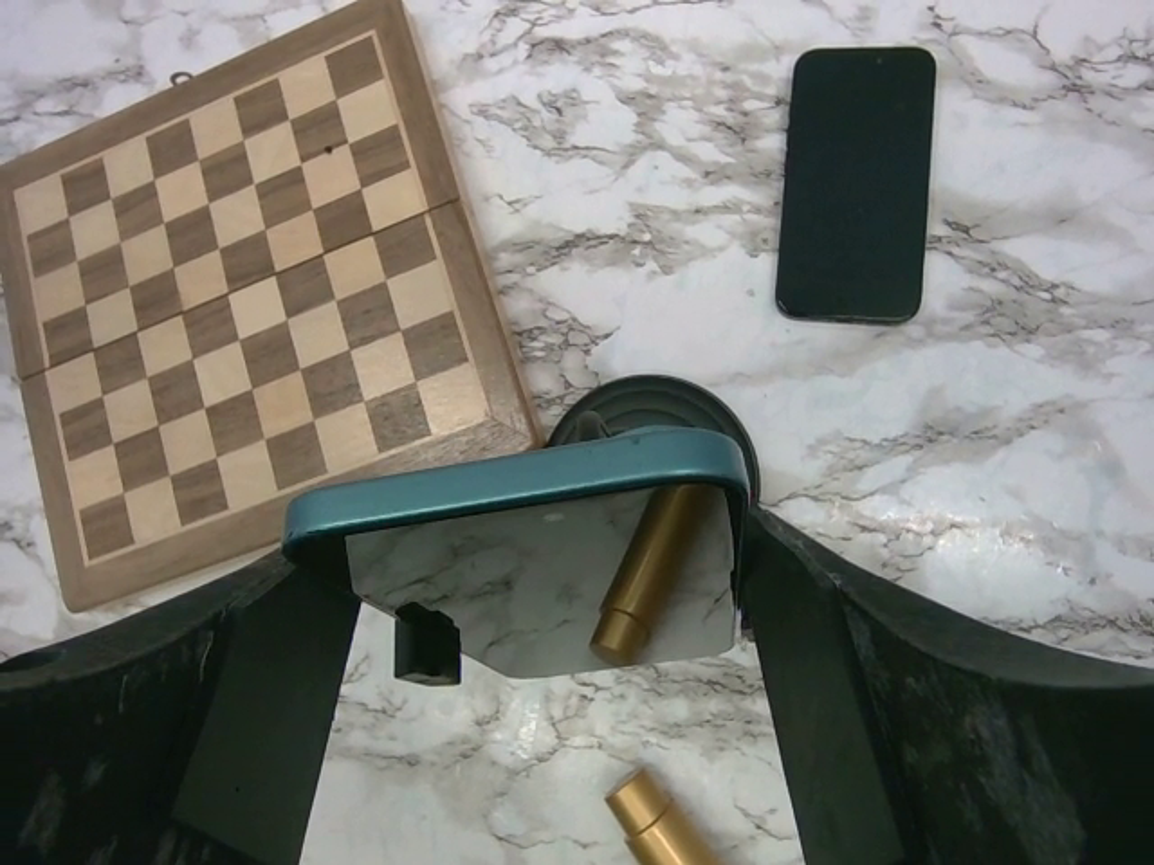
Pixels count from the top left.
**Is the black phone too big across to fit between gripper fingers set to 15 centimetres?**
No.

**To end up at the chessboard near (x=255, y=316), should the black phone be nudged left or right?**
left

